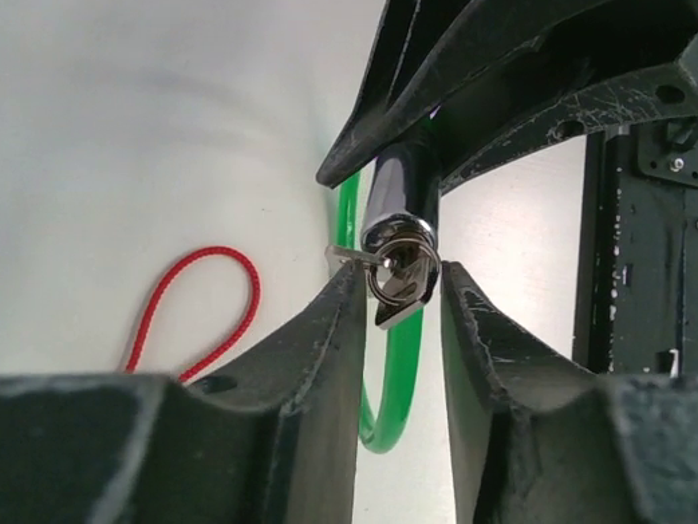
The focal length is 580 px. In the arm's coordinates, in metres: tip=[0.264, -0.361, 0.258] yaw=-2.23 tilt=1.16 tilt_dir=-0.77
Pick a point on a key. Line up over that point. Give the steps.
Key: pixel (403, 280)
Going straight down, the gripper lands at: (402, 273)
Gap right in the picture ≈ -0.001 m
Gap up in the picture ≈ -0.002 m
Picture right, in the arm's axes = (cos(yaw), sin(yaw)) = (cos(-2.23), sin(-2.23)) = (-0.612, -0.790)
Picture up, in the arm's axes = (-sin(yaw), cos(yaw)) = (0.790, -0.612)
Move = gap right · picture right + gap up · picture up = -0.001 · (-0.612, -0.790) + (-0.002) · (0.790, -0.612) = (-0.001, 0.002) m
New position = tip + move = (0.264, -0.361) + (-0.001, 0.002) = (0.263, -0.359) m
Distance to move = √((-0.001)² + 0.002²) = 0.002 m
Lined up already (within 0.02 m)? 0.002 < 0.02, so yes
